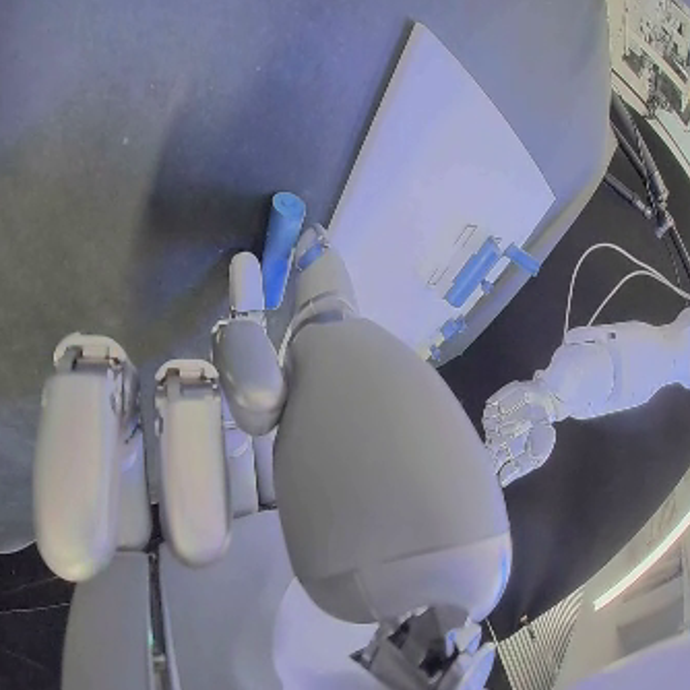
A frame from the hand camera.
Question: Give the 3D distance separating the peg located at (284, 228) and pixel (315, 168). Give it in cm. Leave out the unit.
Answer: 3

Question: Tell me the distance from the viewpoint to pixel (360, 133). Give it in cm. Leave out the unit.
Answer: 11

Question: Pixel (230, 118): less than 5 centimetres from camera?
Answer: No.

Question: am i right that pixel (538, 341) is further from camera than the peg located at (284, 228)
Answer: Yes.

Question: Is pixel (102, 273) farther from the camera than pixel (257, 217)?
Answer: No.

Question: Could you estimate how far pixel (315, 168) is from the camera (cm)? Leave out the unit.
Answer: 11

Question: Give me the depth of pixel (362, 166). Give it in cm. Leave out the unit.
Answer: 12

